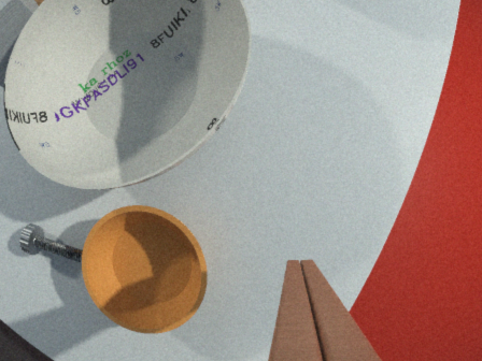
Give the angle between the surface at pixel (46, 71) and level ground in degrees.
58

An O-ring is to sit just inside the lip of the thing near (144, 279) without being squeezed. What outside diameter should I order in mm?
63

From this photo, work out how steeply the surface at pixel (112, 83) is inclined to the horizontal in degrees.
0

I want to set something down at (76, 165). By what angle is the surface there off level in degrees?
61

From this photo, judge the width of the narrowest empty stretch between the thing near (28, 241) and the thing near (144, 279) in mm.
10

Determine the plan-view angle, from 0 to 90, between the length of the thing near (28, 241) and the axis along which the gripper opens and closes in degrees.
13

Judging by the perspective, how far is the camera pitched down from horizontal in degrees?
86

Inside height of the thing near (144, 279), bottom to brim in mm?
21

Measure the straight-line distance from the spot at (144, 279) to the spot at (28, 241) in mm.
78

